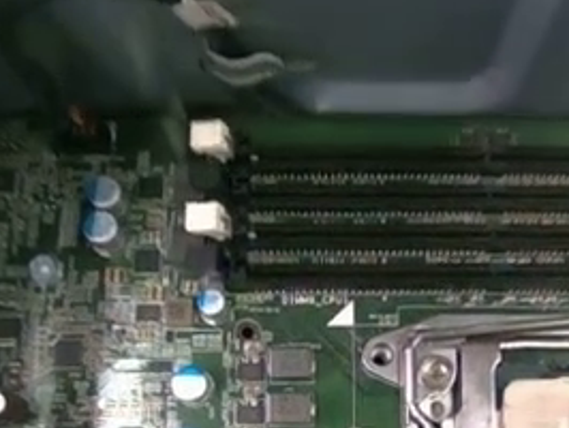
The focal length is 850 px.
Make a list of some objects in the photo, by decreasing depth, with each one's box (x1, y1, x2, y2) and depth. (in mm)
- blue capacitor: [83, 175, 122, 210]; 206 mm
- blue capacitor: [81, 212, 120, 250]; 204 mm
- blue capacitor: [195, 287, 227, 323]; 201 mm
- blue capacitor: [169, 364, 212, 404]; 196 mm

